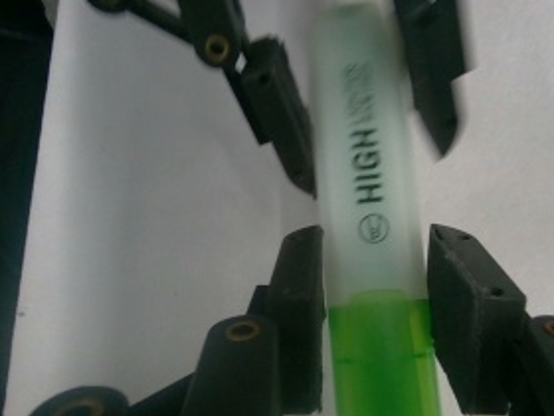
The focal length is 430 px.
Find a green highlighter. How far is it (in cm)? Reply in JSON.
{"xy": [374, 276], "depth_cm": 8.0}
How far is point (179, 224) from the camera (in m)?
0.15
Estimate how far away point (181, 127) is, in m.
0.16
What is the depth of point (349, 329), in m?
0.08
